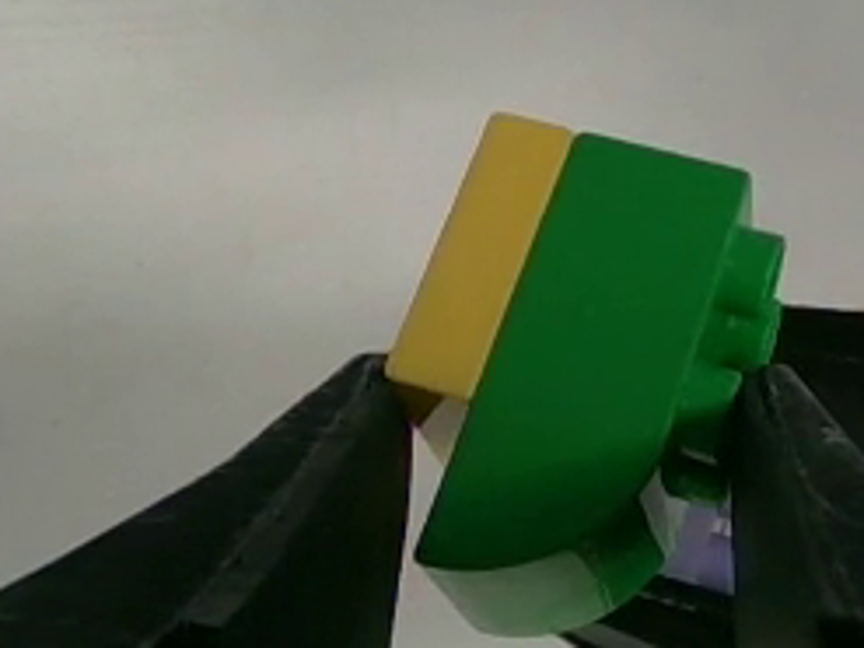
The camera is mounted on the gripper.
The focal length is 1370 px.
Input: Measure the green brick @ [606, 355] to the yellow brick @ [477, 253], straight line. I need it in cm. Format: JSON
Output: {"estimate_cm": 1.7}
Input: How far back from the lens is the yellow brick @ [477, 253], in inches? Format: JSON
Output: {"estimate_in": 5.4}
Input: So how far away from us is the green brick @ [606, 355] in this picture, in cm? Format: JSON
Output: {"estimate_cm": 13.1}
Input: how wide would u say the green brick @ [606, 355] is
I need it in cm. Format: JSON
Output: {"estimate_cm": 2.3}
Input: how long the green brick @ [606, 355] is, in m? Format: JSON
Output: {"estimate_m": 0.051}
